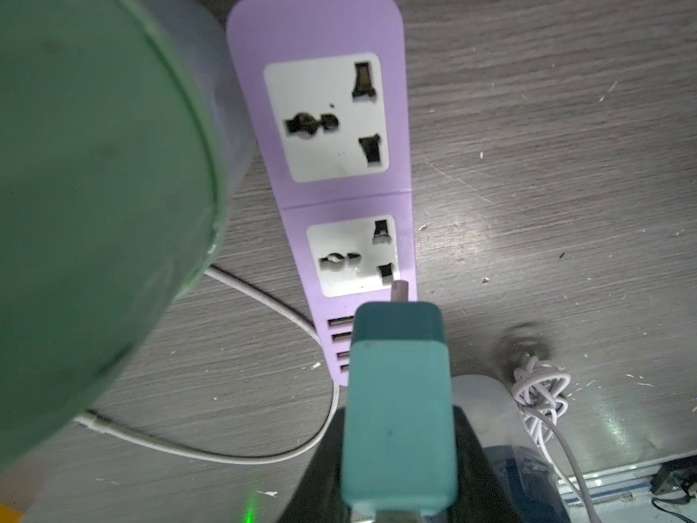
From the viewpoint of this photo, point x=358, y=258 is 11.8 cm away.
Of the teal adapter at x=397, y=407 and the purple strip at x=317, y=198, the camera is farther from the purple strip.
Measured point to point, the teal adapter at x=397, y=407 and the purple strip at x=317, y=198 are 6.5 cm apart.
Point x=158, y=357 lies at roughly 19.6 cm from the camera.
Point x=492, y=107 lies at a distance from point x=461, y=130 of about 1.5 cm.
